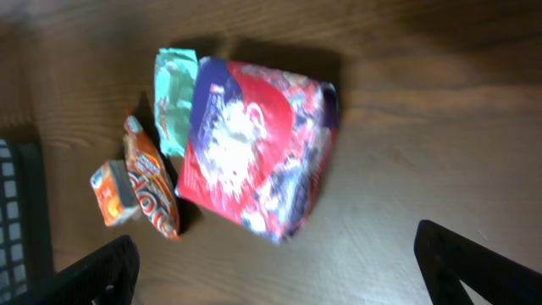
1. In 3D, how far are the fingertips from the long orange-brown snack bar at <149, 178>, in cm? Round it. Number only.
27
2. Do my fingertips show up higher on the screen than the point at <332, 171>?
no
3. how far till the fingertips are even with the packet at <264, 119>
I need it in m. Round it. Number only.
0.12
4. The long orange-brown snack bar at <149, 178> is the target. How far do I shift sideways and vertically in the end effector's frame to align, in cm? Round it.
left: 14 and down: 9
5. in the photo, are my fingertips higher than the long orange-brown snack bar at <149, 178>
no
